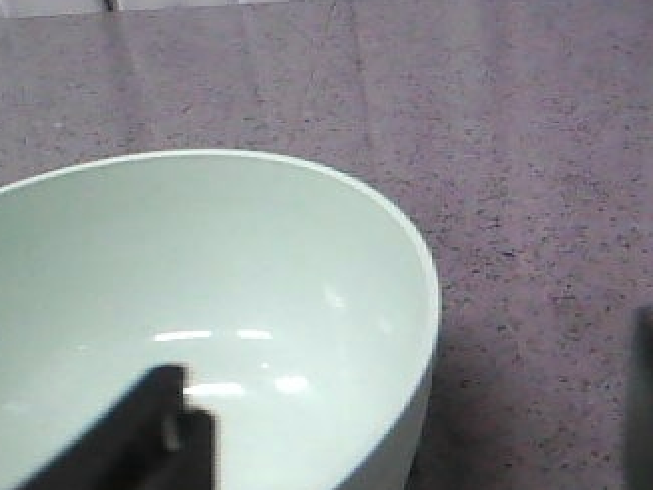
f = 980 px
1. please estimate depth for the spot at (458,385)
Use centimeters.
39
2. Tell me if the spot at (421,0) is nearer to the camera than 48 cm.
Nope
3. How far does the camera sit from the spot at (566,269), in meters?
0.44
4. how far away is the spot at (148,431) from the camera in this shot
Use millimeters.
97
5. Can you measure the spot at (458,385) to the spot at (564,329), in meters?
0.05
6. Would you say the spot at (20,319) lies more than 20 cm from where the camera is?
Yep
